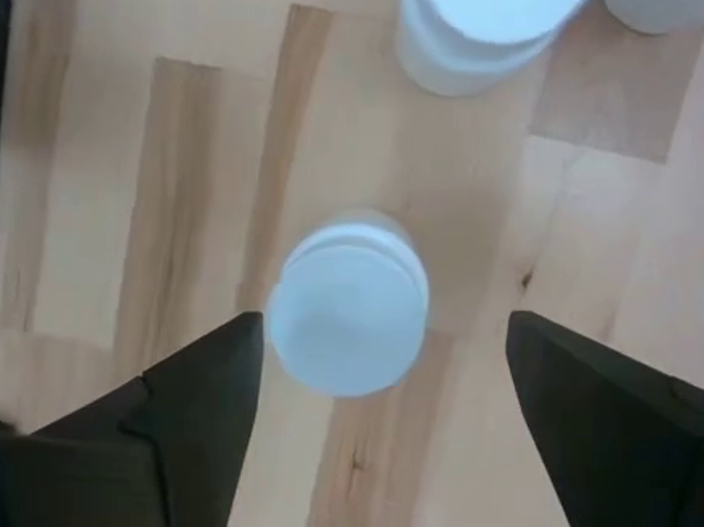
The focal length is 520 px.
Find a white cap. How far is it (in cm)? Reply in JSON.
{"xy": [347, 303], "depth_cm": 11.5}
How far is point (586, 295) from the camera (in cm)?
18.0
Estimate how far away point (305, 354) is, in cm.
11.7
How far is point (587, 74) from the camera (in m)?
0.169
